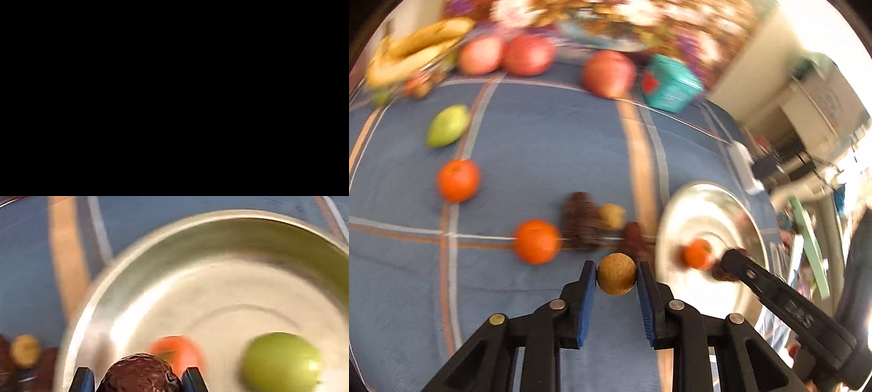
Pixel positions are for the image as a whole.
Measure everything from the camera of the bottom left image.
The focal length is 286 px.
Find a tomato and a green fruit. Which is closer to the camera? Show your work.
Tomato: pixel (178, 349), depth ≈ 16.5 cm
Green fruit: pixel (281, 365), depth ≈ 14.0 cm
Compare the depths: 14.0 < 16.5
Closer: green fruit
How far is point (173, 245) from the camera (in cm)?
20.1
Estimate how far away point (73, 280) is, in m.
0.236
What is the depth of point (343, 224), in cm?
19.2
